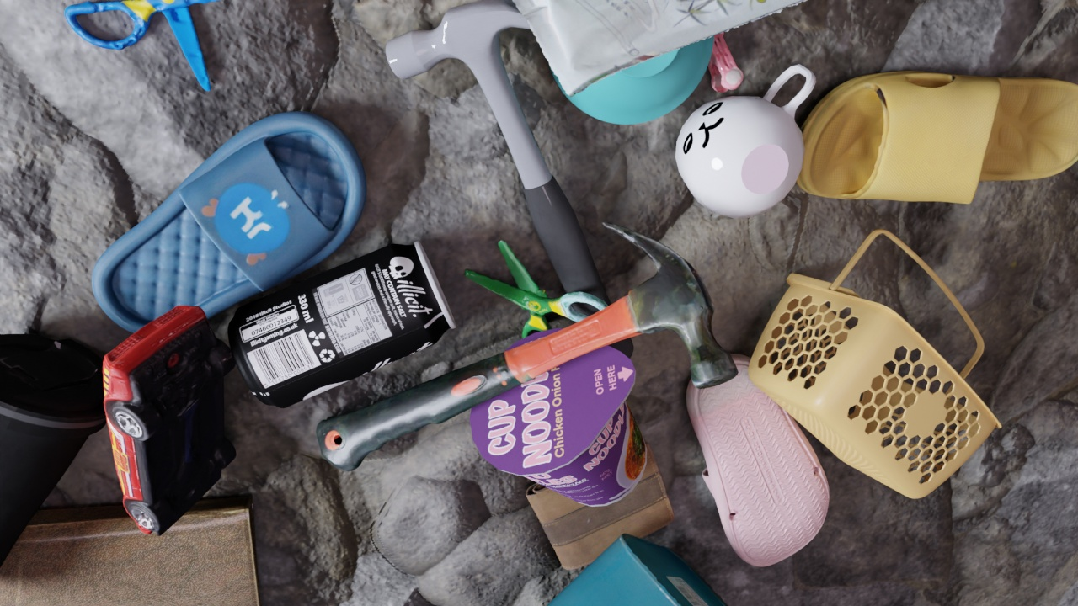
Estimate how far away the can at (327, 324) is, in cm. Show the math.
Endpoints: (238, 367), (439, 284)
Physical size ≈ 15.9 cm
Size in pixels = √((439 - 238)² + (367 - 284)²) = 217 px
Focal length ≈ 770 px
Depth = focal length × physical size / size in pixels = 770 × 15.9 / 217 = 56.4 cm
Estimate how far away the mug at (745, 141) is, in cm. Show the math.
Endpoints: (809, 70), (698, 202)
Physical size ≈ 12.9 cm
Size in pixels = √((809 - 698)² + (202 - 70)²) = 172 px
Depth = focal length × physical size / size in pixels = 770 × 12.9 / 172 = 57.8 cm
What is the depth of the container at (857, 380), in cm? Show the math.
Endpoints: (789, 274), (976, 450)
Physical size ≈ 21.6 cm
Size in pixels = √((976 - 789)² + (450 - 274)²) = 257 px
Depth = focal length × physical size / size in pixels = 770 × 21.6 / 257 = 64.7 cm
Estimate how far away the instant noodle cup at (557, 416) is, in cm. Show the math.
Endpoints: (470, 425), (638, 426)
Physical size ≈ 13.5 cm
Size in pixels = √((638 - 470)² + (426 - 425)²) = 168 px
Depth = focal length × physical size / size in pixels = 770 × 13.5 / 168 = 61.9 cm
